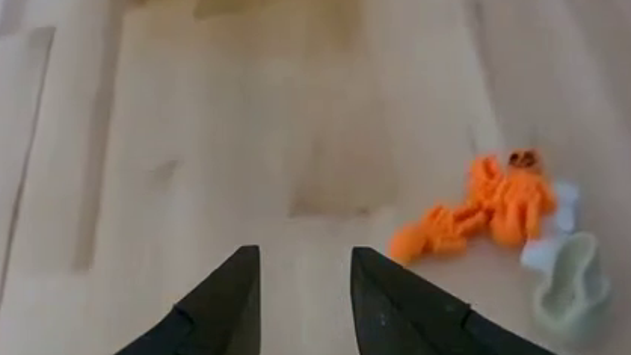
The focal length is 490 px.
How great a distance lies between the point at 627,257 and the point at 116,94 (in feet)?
0.759

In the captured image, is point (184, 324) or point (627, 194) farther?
point (627, 194)

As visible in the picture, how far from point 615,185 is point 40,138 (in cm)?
25.8

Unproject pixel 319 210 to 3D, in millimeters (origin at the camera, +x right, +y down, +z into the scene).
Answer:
(1, 14, 203)

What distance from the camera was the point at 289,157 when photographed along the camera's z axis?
0.215 m

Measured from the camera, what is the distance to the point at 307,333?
181 mm

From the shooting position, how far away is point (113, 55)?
0.843 feet

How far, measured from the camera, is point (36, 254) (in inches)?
8.23

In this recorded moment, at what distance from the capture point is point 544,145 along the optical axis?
204mm

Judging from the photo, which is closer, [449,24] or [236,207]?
[236,207]

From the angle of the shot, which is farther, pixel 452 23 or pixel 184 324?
pixel 452 23

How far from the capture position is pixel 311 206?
204 mm

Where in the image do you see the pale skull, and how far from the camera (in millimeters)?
(568, 283), 168 millimeters

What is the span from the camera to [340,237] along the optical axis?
0.196 meters

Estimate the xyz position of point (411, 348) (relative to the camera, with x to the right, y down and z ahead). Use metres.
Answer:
(0.014, 0.025, 0.074)

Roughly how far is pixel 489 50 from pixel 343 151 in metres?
0.081

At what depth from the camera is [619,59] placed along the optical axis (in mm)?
217

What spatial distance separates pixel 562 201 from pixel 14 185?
0.239m
